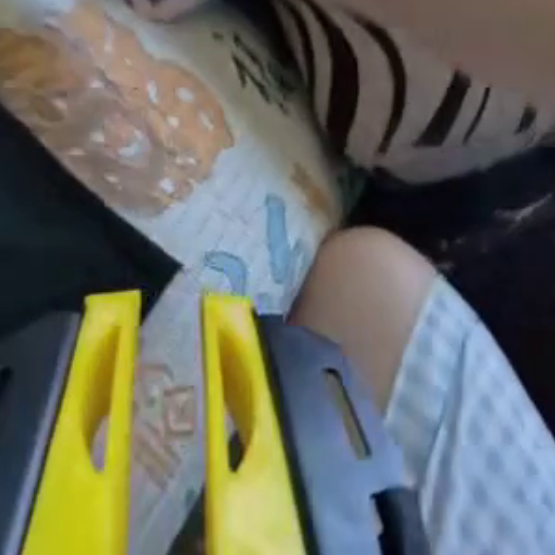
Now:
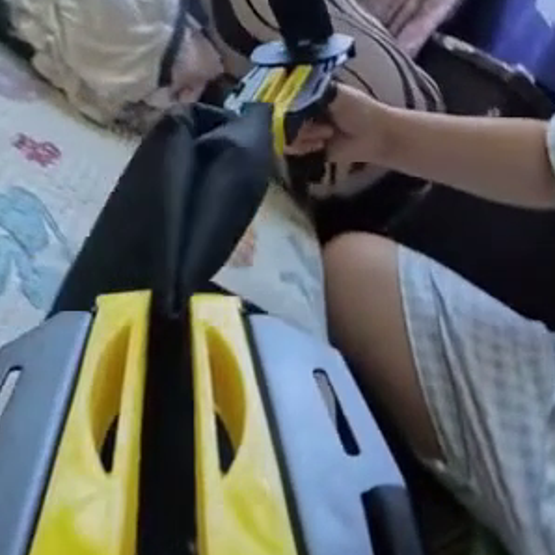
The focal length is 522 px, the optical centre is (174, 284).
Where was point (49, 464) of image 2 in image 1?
moved
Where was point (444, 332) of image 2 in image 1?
[441, 452]
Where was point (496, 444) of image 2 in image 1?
out of view
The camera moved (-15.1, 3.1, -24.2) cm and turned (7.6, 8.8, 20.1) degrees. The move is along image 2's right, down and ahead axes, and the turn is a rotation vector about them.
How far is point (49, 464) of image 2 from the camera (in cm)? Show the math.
Same point in image 1: it moved, so can't triangulate
Depth by eye ~ 7.9 cm
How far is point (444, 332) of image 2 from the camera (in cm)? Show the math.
Same point in image 1: (441, 452)
Lens distortion: too large to triangulate
Depth by eye ~ 53.3 cm
